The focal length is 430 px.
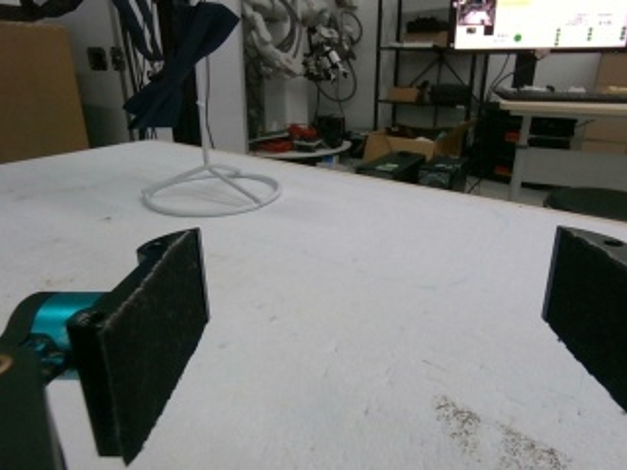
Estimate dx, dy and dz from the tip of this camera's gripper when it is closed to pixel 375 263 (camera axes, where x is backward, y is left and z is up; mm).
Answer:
(-184, -30, -13)

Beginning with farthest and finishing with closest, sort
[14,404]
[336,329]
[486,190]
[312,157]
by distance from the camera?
[312,157]
[486,190]
[336,329]
[14,404]

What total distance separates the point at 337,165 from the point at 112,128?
4.645 ft

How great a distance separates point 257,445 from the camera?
16.0cm

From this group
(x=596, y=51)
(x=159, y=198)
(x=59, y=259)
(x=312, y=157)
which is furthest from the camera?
(x=312, y=157)

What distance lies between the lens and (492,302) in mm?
245

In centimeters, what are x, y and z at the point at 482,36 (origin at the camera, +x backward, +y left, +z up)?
(-153.6, -62.7, 73.5)

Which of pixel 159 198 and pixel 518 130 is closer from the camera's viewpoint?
pixel 159 198

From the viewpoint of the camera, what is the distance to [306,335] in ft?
0.724

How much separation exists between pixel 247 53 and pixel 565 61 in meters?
2.027

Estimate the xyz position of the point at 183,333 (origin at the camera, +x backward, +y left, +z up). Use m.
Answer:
(-0.092, 0.028, -0.021)

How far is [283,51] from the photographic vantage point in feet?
9.405

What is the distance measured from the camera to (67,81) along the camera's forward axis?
1895 mm

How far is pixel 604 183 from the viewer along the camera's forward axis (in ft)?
5.338

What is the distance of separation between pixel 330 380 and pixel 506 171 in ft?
9.088

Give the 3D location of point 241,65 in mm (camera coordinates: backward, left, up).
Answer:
(-2529, 419, 1002)

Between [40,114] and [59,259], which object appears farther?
[40,114]

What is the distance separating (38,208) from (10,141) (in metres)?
1.741

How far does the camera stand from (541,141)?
2.414m

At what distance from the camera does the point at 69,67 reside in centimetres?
188.6

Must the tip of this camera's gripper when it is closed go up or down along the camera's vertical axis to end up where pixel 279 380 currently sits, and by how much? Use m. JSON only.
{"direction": "down", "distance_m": 0.059}

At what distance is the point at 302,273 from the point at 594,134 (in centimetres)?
230.7

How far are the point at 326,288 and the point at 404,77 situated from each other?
10.711 ft

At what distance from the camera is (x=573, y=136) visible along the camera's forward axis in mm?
2244

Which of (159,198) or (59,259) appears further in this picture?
(159,198)

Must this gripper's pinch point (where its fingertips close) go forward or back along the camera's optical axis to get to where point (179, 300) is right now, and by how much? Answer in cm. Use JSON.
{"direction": "back", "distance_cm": 2.3}

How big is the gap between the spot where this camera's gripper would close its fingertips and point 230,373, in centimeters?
11.4
